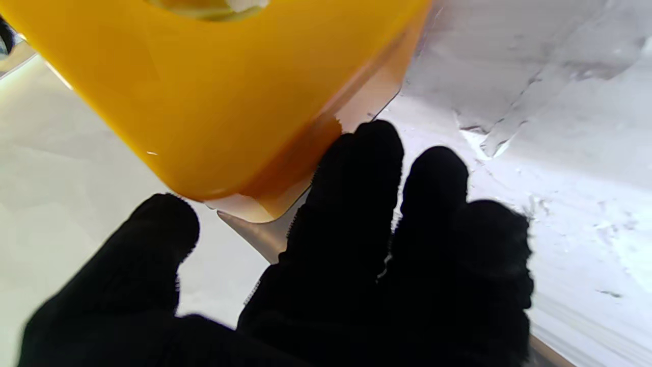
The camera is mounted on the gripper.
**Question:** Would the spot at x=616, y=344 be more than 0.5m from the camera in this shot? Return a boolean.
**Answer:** False

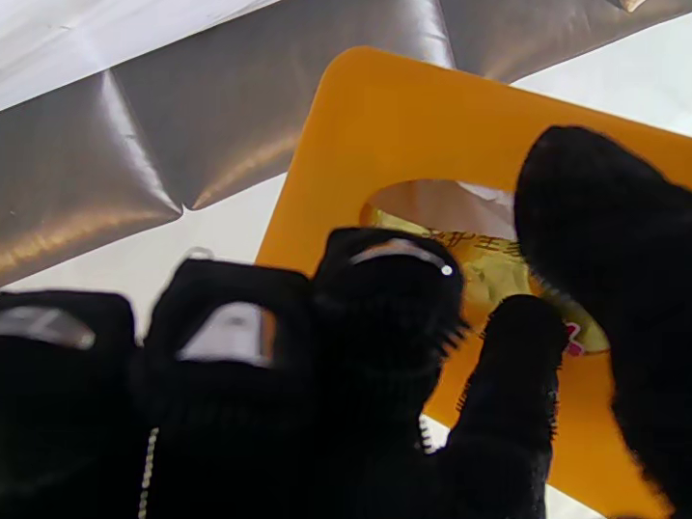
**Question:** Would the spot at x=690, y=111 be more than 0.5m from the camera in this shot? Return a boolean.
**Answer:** True

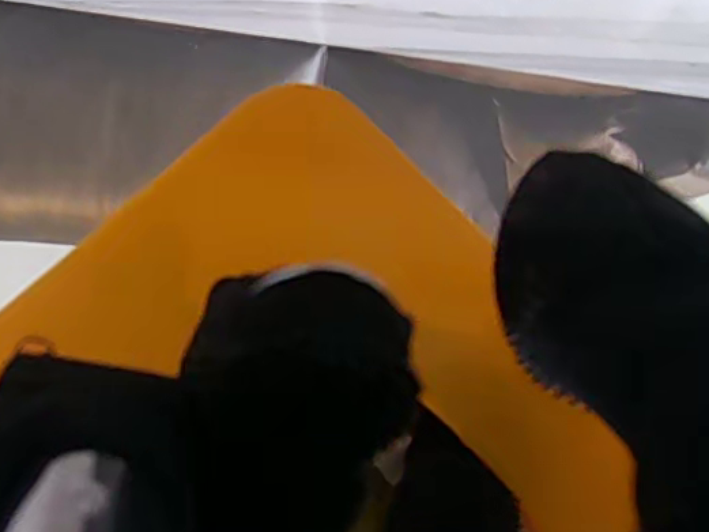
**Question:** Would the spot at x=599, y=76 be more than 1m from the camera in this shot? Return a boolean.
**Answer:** False

